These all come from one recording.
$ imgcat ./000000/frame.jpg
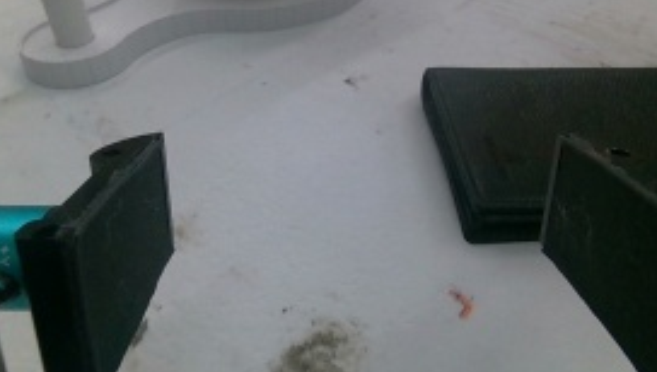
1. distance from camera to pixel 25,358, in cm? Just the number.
16.3
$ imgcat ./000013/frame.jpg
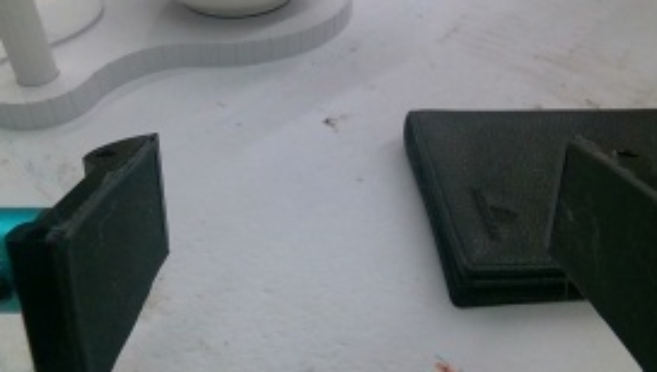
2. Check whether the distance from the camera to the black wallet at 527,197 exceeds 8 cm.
Yes
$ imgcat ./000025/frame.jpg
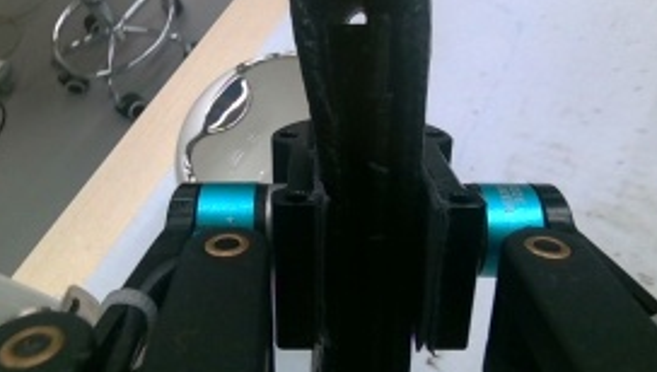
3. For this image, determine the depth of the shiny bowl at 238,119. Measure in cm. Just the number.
30.5
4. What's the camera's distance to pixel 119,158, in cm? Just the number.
45.2
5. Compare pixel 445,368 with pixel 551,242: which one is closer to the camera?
pixel 551,242
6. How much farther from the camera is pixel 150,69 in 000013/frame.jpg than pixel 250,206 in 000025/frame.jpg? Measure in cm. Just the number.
20.2
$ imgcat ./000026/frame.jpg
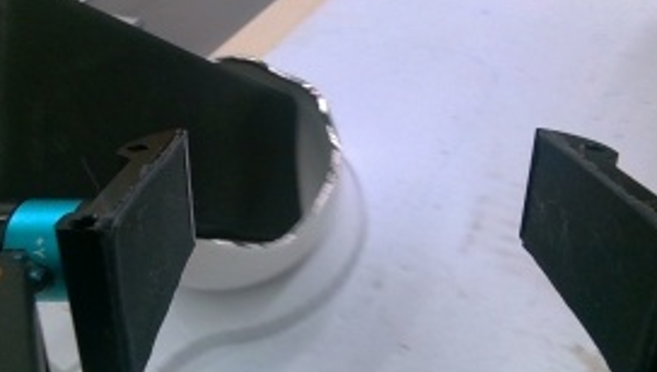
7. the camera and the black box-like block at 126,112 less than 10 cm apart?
No
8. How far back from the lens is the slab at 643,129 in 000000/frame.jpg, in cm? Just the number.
22.6
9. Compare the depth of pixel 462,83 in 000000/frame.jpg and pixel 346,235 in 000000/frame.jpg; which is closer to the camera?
pixel 346,235 in 000000/frame.jpg
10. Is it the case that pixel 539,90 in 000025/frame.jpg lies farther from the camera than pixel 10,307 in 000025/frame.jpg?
Yes
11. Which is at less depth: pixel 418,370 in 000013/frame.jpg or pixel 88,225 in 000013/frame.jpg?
pixel 88,225 in 000013/frame.jpg
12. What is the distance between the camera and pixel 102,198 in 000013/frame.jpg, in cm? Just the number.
7.8
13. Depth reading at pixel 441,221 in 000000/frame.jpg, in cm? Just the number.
21.1
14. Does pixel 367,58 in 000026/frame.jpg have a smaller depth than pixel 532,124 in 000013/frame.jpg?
No
